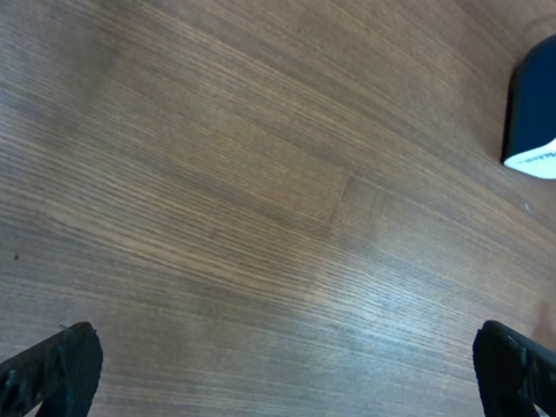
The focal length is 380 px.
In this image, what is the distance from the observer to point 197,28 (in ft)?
0.740

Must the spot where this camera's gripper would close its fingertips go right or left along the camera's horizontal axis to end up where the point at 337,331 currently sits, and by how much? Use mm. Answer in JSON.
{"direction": "right", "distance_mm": 40}

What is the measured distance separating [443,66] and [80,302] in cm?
31.9

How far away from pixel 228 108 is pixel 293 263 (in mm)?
108

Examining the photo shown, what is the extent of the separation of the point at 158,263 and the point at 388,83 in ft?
0.698

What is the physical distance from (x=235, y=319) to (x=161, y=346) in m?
0.045

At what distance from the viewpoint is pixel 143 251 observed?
0.210m

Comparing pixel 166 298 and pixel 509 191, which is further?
pixel 509 191

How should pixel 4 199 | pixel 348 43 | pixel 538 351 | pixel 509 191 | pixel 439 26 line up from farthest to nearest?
pixel 509 191
pixel 439 26
pixel 348 43
pixel 4 199
pixel 538 351

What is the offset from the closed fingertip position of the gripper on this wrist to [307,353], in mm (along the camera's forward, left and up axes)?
(159, -18, -65)

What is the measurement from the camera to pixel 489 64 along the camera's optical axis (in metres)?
0.341

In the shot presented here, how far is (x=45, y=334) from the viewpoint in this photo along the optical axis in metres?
0.190

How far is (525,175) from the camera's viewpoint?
1.189 feet

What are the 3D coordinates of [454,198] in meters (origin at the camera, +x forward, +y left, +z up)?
(0.318, -0.152, 0.008)

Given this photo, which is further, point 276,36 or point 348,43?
point 348,43

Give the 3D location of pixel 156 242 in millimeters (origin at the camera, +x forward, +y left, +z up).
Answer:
(214, 68, -19)

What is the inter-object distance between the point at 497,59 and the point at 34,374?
412 mm

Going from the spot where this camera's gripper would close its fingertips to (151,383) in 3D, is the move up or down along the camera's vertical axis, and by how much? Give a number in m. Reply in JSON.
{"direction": "down", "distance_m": 0.064}

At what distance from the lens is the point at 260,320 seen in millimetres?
240

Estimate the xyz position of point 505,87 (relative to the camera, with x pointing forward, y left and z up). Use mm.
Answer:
(351, -218, 116)

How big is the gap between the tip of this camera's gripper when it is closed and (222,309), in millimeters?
142

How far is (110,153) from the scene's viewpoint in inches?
8.03

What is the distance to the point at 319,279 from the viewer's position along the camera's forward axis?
259 mm

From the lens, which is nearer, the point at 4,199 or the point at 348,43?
the point at 4,199

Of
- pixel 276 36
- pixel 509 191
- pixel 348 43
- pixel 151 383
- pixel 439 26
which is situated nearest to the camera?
pixel 151 383

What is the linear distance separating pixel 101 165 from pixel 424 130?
0.789 feet

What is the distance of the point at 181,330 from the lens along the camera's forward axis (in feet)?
0.718
